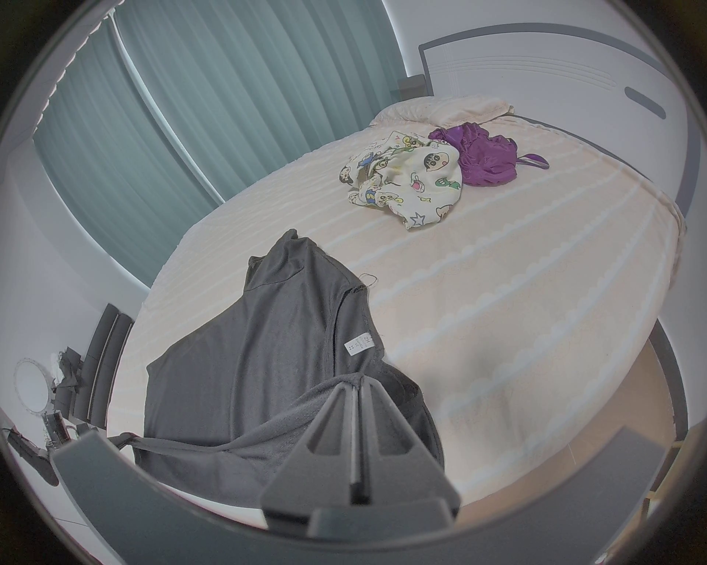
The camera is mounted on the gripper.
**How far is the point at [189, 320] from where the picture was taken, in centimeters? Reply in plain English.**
The point at [189, 320] appears at a camera distance of 38.6 cm.

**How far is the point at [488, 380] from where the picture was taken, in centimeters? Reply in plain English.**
The point at [488, 380] appears at a camera distance of 14.9 cm.

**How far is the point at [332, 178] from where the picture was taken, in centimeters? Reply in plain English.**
The point at [332, 178] appears at a camera distance of 57.5 cm.

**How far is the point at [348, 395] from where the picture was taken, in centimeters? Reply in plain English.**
The point at [348, 395] appears at a camera distance of 7.8 cm.

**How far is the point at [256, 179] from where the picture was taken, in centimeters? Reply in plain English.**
The point at [256, 179] appears at a camera distance of 131.7 cm.

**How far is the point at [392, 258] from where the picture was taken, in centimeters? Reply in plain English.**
The point at [392, 258] appears at a camera distance of 28.3 cm.

